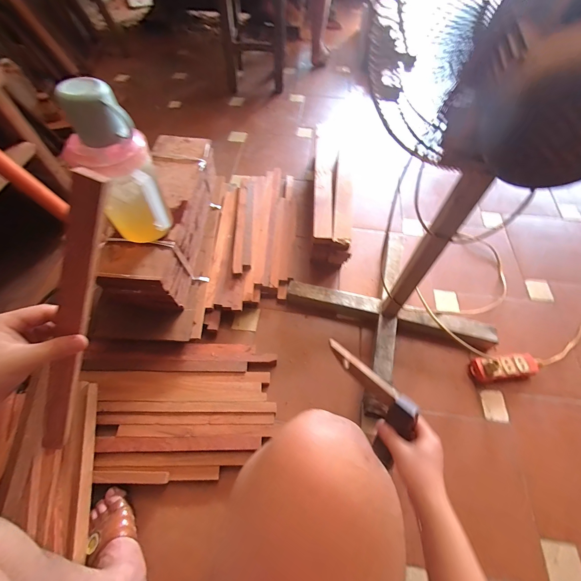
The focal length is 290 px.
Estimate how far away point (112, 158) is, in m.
0.512
